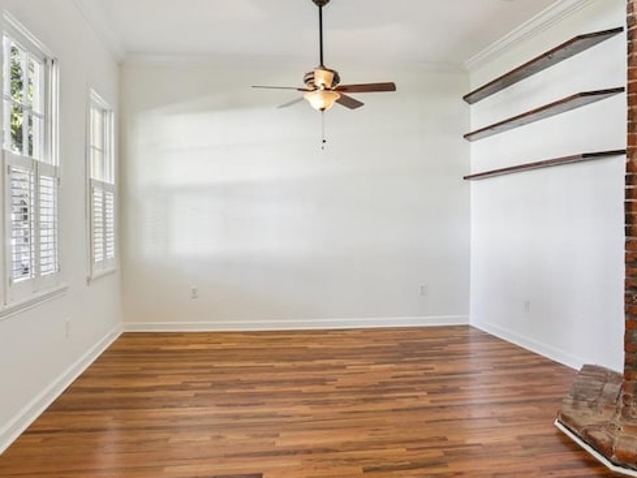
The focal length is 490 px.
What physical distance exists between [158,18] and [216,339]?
2994 mm

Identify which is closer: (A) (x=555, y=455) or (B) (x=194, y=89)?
(A) (x=555, y=455)

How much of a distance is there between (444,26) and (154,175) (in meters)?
3.28

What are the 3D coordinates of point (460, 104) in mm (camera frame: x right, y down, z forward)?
(1625, -1534, 5455)

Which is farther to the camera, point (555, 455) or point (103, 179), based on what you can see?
point (103, 179)

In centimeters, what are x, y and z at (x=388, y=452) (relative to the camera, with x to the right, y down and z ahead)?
(36, 109, 252)

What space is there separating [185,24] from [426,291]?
11.9 feet

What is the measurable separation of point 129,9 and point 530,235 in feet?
13.0

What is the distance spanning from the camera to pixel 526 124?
14.4 ft

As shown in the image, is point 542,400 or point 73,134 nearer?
point 542,400

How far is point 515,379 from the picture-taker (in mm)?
3591

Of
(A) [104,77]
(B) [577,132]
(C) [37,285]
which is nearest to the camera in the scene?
(C) [37,285]

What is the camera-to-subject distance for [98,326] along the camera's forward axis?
450 cm

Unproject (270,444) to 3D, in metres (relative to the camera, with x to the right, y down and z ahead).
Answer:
(-0.25, 1.09, 2.65)

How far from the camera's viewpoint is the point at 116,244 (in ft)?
16.9

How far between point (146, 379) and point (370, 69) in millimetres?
3793

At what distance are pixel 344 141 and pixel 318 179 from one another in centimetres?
51

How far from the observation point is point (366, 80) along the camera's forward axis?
5.34 meters

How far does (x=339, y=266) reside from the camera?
5.45 metres

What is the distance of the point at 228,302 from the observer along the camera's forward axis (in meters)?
5.39

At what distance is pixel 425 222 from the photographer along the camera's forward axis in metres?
5.48

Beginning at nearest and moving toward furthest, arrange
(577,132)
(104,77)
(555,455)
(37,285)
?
1. (555,455)
2. (37,285)
3. (577,132)
4. (104,77)

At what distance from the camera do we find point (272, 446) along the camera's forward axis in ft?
8.64
